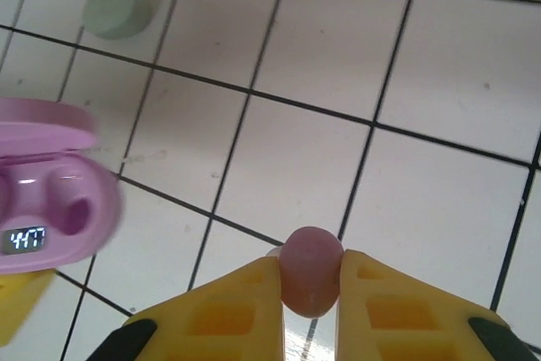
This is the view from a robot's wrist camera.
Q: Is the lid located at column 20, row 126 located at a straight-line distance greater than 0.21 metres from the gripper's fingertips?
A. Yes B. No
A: B. No
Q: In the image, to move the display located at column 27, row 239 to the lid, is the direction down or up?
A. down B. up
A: B. up
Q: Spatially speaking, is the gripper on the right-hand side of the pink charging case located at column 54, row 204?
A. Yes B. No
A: A. Yes
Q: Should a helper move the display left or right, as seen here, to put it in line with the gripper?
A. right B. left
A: A. right
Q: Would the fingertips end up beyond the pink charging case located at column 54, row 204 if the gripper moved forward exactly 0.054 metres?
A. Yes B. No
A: A. Yes
